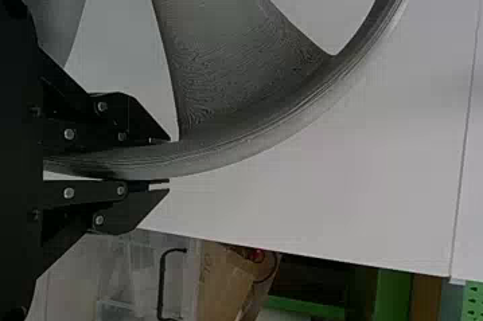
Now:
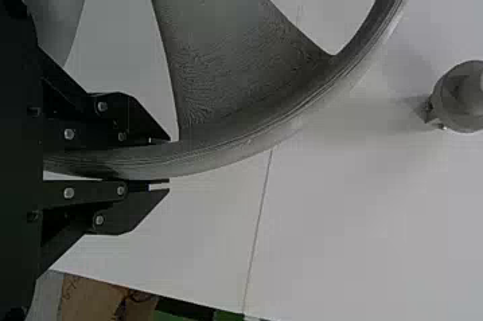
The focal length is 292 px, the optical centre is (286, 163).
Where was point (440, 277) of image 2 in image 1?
out of view
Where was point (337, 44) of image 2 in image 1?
out of view
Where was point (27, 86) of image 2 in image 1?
on the gripper
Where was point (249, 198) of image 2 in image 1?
[448, 168]
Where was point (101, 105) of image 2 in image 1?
on the gripper
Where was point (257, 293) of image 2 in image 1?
[464, 257]
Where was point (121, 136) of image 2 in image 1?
on the gripper
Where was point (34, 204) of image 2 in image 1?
on the gripper
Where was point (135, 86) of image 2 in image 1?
hidden
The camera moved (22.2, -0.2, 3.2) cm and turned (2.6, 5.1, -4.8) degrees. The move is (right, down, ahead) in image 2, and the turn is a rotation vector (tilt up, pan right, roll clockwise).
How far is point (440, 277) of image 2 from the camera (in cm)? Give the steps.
Match in image 1: out of view, so can't triangulate
Estimated depth ~ 34.1 cm
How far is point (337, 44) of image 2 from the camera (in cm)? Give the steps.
Match in image 1: out of view, so can't triangulate
Estimated depth ~ 36.6 cm
